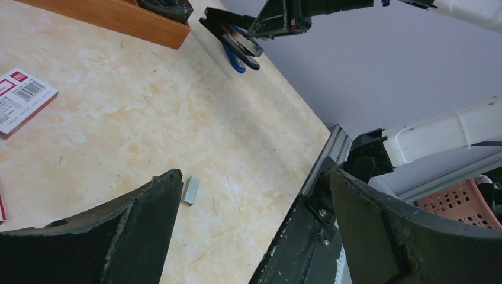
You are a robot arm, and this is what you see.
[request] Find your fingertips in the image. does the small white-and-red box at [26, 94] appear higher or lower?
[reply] The small white-and-red box at [26, 94] is higher in the image.
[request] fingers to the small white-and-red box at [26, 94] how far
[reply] 24.5 cm in a straight line.
